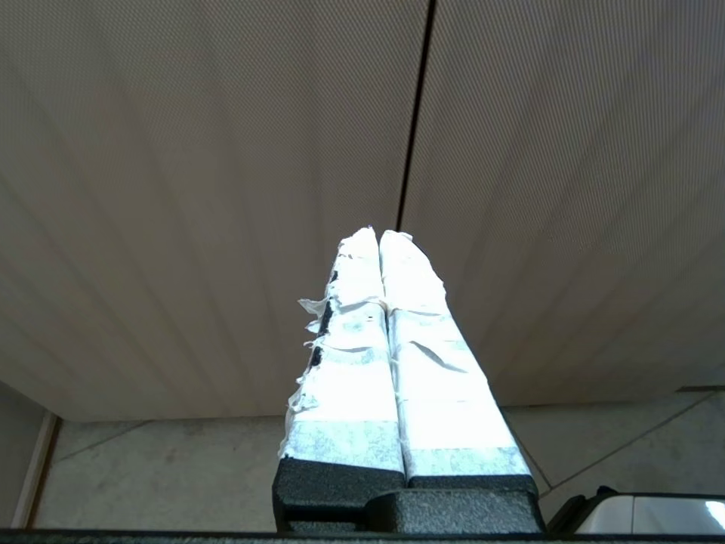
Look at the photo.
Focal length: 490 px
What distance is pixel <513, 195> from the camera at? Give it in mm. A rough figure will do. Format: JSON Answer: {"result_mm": 308}
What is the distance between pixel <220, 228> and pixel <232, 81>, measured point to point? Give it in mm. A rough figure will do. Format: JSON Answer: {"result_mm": 112}
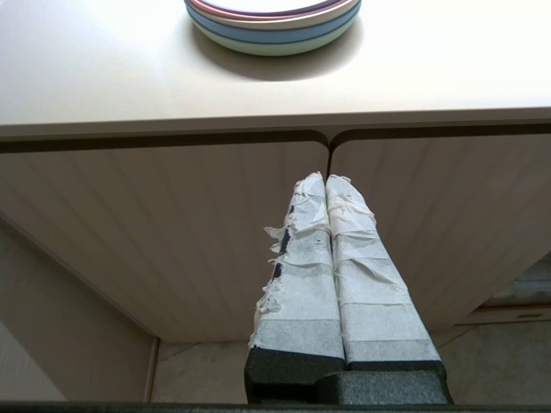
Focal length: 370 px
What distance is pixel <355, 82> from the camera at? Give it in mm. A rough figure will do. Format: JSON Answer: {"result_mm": 372}
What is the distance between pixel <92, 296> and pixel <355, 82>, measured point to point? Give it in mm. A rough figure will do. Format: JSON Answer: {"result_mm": 680}
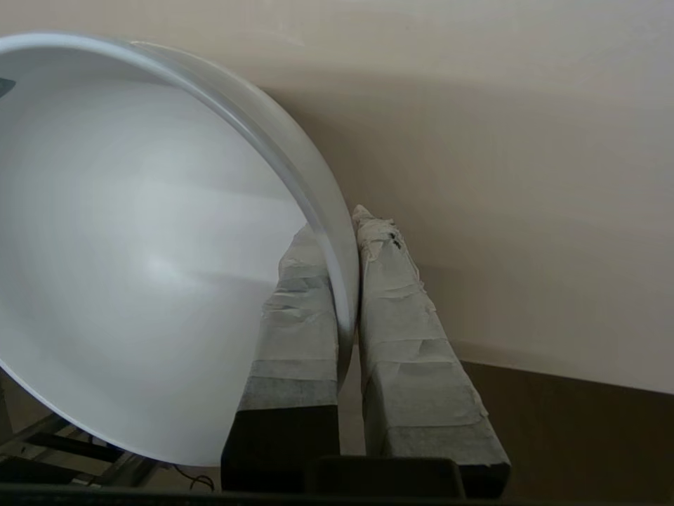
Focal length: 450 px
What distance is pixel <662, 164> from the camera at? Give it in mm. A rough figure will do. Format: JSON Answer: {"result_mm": 163}
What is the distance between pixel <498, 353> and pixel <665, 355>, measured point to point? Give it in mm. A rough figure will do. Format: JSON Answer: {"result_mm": 64}
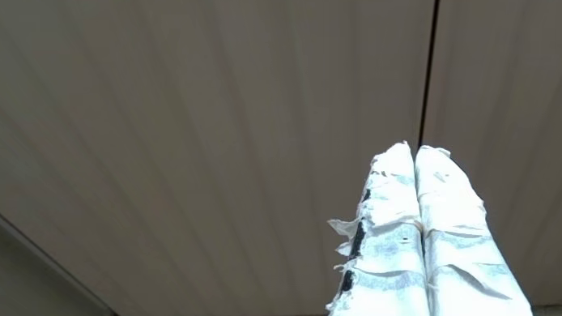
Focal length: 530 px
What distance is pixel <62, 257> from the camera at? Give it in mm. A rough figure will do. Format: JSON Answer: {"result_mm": 643}
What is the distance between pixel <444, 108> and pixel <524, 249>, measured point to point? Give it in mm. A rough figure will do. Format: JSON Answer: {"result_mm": 291}
